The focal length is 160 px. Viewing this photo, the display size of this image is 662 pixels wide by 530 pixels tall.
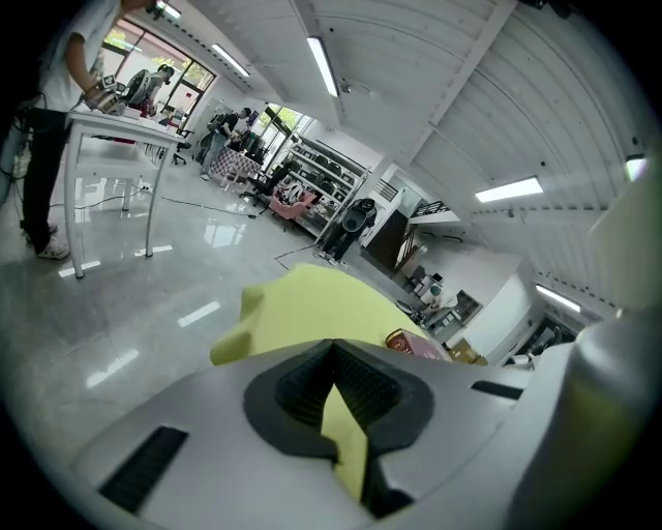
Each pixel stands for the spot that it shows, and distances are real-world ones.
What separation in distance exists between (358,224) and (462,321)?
3.100 m

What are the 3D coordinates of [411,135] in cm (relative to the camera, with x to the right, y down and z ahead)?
(146.5, -232.5, 213.8)

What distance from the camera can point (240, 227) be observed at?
6.003 feet

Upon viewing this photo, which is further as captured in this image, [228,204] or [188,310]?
[228,204]

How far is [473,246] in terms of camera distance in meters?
3.615

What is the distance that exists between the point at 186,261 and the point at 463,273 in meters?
5.418

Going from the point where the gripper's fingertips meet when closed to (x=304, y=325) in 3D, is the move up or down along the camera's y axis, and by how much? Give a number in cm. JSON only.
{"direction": "down", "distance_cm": 3.5}

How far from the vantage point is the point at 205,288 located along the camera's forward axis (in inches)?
34.22

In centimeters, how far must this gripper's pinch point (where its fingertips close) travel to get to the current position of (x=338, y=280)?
32.4

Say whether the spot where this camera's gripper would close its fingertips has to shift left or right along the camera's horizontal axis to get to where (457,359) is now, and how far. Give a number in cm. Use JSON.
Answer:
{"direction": "right", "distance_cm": 268.9}

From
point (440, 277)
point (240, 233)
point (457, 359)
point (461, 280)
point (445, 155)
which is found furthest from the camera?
point (440, 277)

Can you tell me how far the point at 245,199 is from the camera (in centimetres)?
280.3

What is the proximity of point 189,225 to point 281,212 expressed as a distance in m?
1.574

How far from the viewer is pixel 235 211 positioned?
2.093 meters

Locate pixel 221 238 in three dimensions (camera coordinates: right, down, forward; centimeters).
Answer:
(-111.1, -25.8, 140.3)

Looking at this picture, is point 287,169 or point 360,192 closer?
point 287,169

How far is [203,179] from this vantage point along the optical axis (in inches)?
88.37

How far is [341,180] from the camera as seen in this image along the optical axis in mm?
2957

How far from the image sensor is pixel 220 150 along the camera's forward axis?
2.372m

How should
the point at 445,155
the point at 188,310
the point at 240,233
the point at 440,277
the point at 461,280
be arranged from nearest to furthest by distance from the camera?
the point at 188,310, the point at 240,233, the point at 445,155, the point at 461,280, the point at 440,277

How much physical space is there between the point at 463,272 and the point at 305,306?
196.07 inches

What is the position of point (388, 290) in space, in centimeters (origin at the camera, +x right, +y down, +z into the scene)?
(146.8, 67.2, 373.5)

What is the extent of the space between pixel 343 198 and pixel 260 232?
1876mm

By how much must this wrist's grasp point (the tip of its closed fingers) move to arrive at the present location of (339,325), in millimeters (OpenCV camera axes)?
(9, 56, 152)

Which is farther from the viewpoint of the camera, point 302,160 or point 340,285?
point 302,160

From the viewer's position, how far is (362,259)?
377.6 cm

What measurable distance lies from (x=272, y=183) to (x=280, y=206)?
0.680 m
